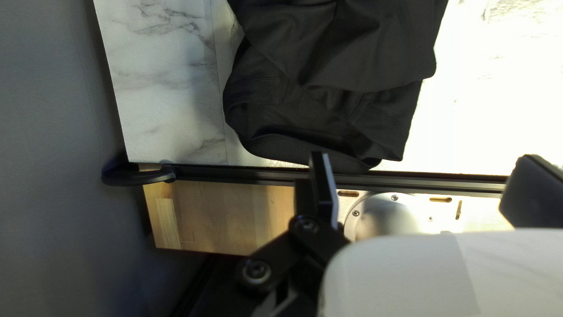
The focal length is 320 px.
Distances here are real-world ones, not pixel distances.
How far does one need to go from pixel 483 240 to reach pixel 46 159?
1.463ft

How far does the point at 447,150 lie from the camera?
1.271ft

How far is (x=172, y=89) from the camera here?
1.392 feet

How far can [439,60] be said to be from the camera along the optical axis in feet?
1.159

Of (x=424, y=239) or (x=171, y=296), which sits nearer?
(x=424, y=239)

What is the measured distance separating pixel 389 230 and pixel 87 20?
0.456 m

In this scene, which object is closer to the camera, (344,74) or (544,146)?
(344,74)

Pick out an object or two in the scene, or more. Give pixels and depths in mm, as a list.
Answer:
- rail (235, 174): 443 mm
- base plate (478, 220): 412 mm

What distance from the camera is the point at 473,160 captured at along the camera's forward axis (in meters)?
0.386

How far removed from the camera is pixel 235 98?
33.3 centimetres

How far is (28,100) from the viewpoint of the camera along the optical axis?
35.0cm

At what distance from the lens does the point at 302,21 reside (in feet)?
1.085

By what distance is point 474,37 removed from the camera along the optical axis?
0.339 metres

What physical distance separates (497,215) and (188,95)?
429 millimetres

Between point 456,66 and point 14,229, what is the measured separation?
517mm

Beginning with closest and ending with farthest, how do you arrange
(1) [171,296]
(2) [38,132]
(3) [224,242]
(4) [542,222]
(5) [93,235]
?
(4) [542,222] < (2) [38,132] < (5) [93,235] < (3) [224,242] < (1) [171,296]

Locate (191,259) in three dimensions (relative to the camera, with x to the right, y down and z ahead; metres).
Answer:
(-0.220, 0.226, 0.766)

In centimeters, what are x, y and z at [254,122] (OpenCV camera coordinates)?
(-3.4, -5.2, 37.9)
